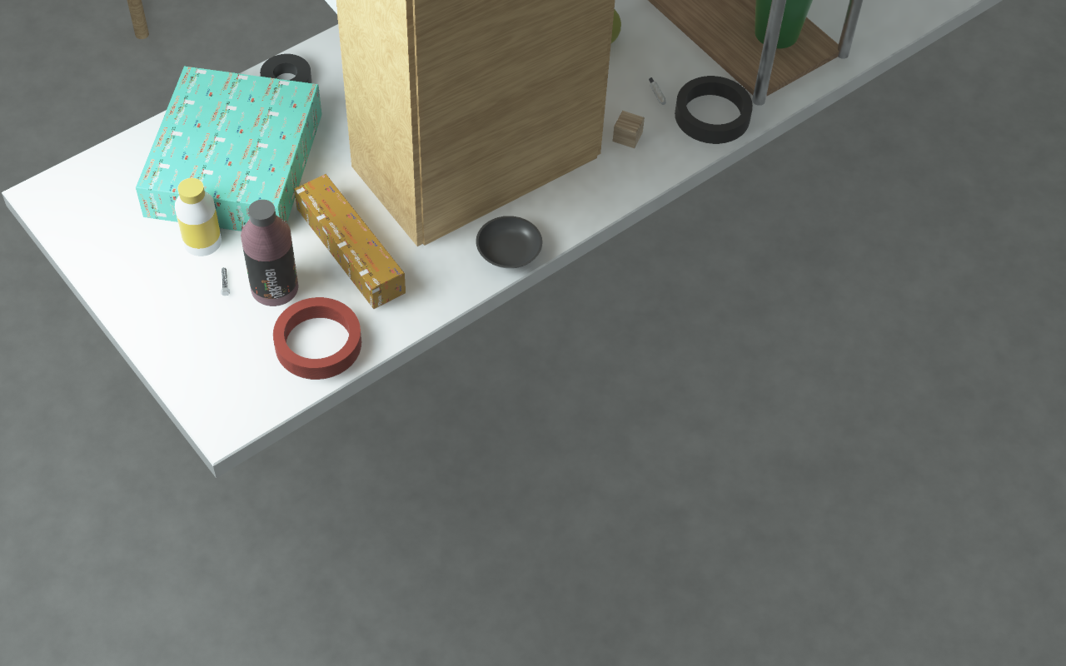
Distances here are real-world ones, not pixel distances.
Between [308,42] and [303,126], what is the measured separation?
0.21m

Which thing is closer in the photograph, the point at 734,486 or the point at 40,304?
the point at 734,486

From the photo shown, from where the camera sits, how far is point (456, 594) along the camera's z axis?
259.9cm

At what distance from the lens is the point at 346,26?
6.043 feet

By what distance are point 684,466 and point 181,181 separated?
1.16 m

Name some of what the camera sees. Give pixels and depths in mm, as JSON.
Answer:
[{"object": "bowl", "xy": [509, 241], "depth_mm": 1994}, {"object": "plug", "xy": [657, 91], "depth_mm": 2143}]

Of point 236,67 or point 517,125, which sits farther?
point 236,67

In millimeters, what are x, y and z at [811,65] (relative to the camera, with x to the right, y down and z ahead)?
(377, -362, 2180)

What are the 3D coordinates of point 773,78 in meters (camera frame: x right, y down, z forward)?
(0.322, -0.341, 2.163)

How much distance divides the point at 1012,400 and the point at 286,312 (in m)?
1.49

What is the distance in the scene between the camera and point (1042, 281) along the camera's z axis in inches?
118.47

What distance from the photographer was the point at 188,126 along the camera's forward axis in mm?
2018

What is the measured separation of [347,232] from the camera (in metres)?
1.95

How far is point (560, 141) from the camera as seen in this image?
200.7 cm

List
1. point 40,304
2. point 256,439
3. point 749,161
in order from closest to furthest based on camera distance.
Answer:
point 256,439 → point 40,304 → point 749,161

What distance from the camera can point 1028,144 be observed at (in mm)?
3212

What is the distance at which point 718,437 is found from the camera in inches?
109.77
